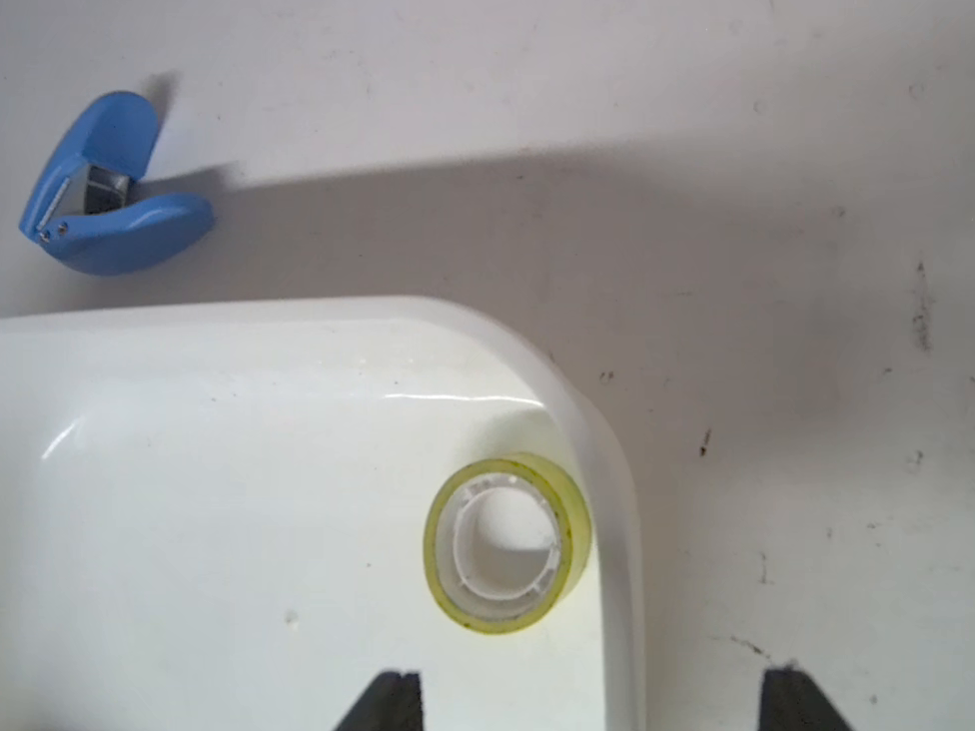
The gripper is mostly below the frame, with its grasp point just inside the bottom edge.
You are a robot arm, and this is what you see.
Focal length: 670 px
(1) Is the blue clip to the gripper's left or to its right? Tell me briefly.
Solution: Left!
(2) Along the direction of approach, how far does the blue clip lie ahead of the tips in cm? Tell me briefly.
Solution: 14.7 centimetres.
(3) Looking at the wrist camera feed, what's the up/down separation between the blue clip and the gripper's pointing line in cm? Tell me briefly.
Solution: About 1.3 centimetres up.
